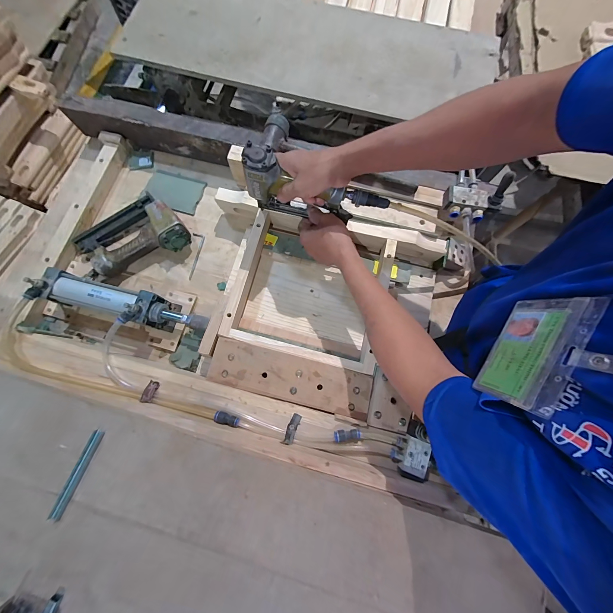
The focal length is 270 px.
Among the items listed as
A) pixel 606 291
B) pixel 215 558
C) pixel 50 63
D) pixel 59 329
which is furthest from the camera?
pixel 50 63

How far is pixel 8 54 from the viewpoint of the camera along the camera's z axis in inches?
39.53

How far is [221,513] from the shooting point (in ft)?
1.12

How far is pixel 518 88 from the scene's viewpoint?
0.29 metres

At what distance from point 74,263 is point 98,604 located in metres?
0.58

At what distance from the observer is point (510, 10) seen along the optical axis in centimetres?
85.9

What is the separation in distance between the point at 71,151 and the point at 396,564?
1.85 metres

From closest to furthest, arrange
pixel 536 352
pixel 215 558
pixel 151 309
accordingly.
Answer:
pixel 536 352 → pixel 215 558 → pixel 151 309

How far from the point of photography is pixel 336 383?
46.5 centimetres

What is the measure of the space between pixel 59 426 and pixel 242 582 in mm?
310

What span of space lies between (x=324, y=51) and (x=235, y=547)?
892mm

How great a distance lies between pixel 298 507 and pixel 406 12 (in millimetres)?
1432

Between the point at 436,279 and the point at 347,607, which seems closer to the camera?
the point at 347,607

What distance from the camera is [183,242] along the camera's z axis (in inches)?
22.46

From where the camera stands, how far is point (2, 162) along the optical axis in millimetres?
1099

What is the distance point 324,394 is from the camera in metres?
0.46

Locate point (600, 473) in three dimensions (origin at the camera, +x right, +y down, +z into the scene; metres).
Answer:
(0.172, 0.098, 0.156)

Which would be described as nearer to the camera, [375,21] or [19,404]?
[19,404]

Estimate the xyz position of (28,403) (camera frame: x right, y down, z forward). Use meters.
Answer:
(-0.382, 0.133, 0.367)

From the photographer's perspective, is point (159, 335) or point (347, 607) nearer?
point (347, 607)

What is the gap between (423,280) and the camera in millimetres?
574

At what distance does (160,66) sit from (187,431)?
0.75 m

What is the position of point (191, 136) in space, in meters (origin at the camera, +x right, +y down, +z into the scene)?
(-0.252, -0.373, 0.586)
